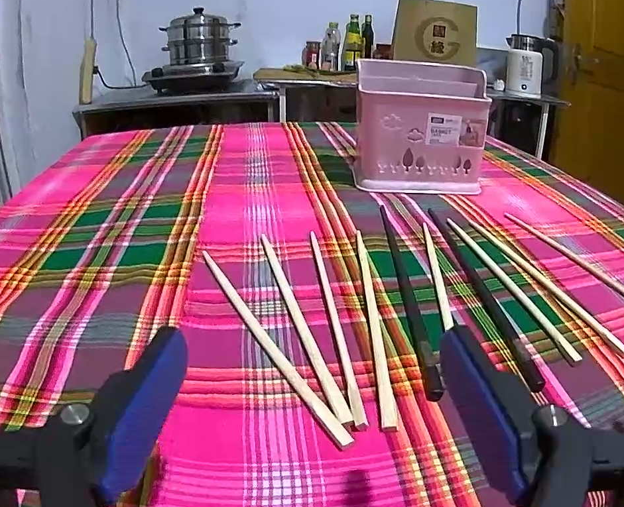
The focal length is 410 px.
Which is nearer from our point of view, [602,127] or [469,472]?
[469,472]

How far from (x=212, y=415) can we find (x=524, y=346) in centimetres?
17.8

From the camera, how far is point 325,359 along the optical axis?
8.51 inches

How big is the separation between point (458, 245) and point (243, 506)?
0.265m

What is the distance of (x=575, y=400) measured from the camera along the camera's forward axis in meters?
0.177

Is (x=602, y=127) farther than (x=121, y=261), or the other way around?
(x=602, y=127)

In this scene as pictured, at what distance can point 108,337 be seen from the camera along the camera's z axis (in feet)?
0.729

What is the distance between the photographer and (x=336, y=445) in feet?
0.551

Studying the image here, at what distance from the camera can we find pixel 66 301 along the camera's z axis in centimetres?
24.9

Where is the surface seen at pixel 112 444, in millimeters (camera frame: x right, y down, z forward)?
(-38, 37, 66)

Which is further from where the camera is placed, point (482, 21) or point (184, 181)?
point (482, 21)

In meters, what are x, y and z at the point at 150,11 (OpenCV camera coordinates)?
(-0.710, -1.043, 1.452)

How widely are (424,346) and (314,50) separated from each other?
5.330 ft

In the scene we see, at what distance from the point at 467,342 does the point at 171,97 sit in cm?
132.5

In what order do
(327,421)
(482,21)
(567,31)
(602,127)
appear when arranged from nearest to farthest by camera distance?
(327,421), (567,31), (602,127), (482,21)

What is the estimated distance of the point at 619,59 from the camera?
4.106ft

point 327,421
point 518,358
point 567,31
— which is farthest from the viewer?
point 567,31

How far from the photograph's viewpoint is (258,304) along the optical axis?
0.258 metres

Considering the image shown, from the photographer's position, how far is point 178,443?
0.538ft

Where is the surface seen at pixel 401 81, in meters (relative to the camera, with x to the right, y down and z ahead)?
(0.100, -0.190, 0.418)

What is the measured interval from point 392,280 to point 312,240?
79 millimetres

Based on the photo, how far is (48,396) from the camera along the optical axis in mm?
175

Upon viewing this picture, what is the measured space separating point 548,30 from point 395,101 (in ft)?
5.947
